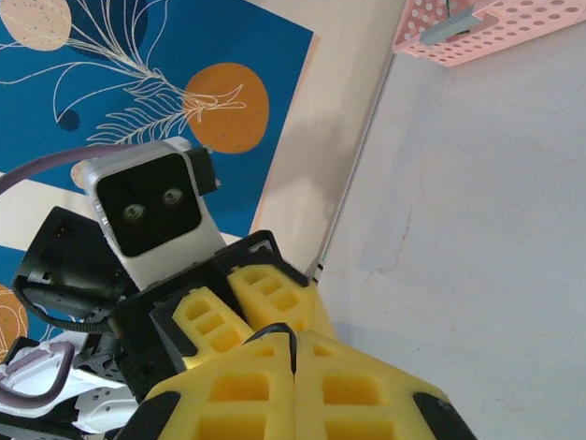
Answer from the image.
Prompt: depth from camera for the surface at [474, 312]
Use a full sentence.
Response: The surface at [474, 312] sits 33 centimetres from the camera.

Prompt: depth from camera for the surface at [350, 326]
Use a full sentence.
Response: The surface at [350, 326] sits 52 centimetres from the camera.

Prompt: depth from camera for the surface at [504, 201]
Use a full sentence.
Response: The surface at [504, 201] sits 33 centimetres from the camera.

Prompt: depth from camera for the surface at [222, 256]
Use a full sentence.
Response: The surface at [222, 256] sits 18 centimetres from the camera.

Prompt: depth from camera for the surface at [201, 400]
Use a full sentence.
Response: The surface at [201, 400] sits 6 centimetres from the camera.

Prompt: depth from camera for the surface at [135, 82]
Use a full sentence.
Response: The surface at [135, 82] sits 63 centimetres from the camera.

